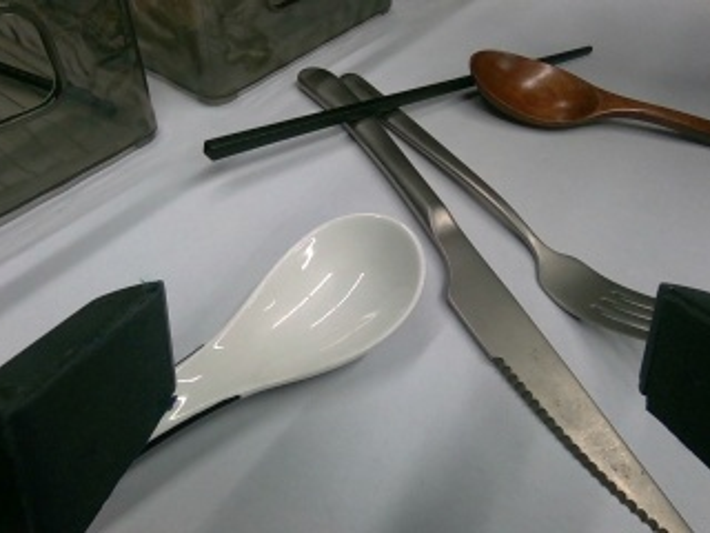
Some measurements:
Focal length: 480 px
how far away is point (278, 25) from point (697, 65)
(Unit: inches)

10.0 inches

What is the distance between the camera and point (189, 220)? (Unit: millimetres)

172 millimetres

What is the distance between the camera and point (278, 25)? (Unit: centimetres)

21.8 centimetres

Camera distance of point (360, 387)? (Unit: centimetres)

13.8 centimetres

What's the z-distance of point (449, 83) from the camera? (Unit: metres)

0.229 metres

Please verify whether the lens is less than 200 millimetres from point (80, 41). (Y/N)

Y

